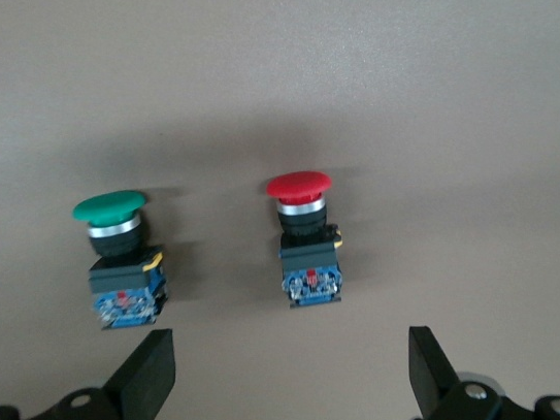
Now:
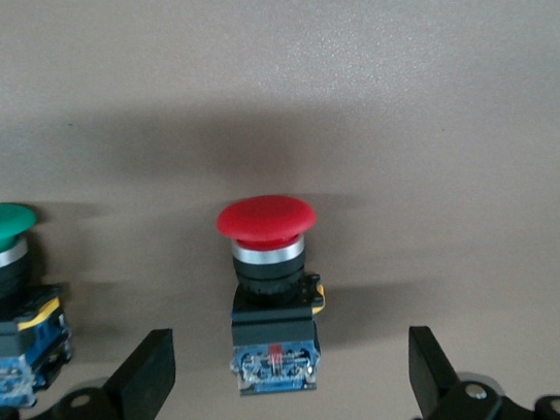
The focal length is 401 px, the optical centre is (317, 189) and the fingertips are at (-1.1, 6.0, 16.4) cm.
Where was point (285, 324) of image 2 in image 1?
[316, 255]
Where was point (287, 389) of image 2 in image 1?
[321, 301]
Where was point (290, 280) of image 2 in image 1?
[317, 225]
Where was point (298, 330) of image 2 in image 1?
[326, 259]
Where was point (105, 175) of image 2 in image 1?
[186, 167]
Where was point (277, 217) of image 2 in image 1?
[305, 183]
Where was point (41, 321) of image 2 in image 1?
[155, 266]
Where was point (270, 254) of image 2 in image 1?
[302, 207]
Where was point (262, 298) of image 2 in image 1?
[300, 238]
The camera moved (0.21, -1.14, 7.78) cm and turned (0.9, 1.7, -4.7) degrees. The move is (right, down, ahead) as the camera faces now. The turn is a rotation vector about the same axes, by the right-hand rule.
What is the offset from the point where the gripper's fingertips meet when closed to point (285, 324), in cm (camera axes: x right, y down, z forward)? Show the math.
Match in image 1: (316, 255)
Lens distortion: small
Without the rotation = (316, 255) rotated by (-0.9, -1.7, 4.7) degrees = (298, 261)
Shift in y = 261 - 324 = -63 px
Pixels from centre = 261 - 189 = 72 px
Depth = (focal length * move down - pixels from centre * move ahead) / shift = (401 * (-1.14) - 72 * 7.78) / (-63) = (-457.14 - 560.16) / (-63) = -1017.3 / (-63) = 16.1 cm
Right of the camera = (x - centre x) * depth / focal length = (285 - 317) * 16.1 / 401 = -1.3 cm
Down from the camera = (y - centre y) * depth / focal length = (324 - 189) * 16.1 / 401 = 5.4 cm
From the fingertips = (right, down, depth) - fingertips = (-1.3, 5.4, 16.1) - (-1.1, 6.0, 16.4) = (-0.2, -0.6, -0.3) cm
Is that point where the fingertips would close? yes
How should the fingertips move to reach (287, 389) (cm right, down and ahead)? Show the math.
Match in image 1: (321, 301)
Lens distortion: small
Without the rotation = (321, 301) rotated by (-0.9, -1.7, 4.7) degrees = (300, 307)
Shift in y = 307 - 389 = -82 px
Pixels from centre = 307 - 189 = 118 px
Depth = (focal length * move down - pixels from centre * move ahead) / shift = (401 * (-1.14) - 118 * 7.78) / (-82) = (-457.14 - 918.04) / (-82) = -1375.18 / (-82) = 16.8 cm
Right of the camera = (x - centre x) * depth / focal length = (287 - 317) * 16.8 / 401 = -1.3 cm
Down from the camera = (y - centre y) * depth / focal length = (389 - 189) * 16.8 / 401 = 8.4 cm
From the fingertips = (right, down, depth) - fingertips = (-1.3, 8.4, 16.8) - (-1.1, 6.0, 16.4) = (-0.2, 2.4, 0.4) cm
Is that point where the fingertips would close? no
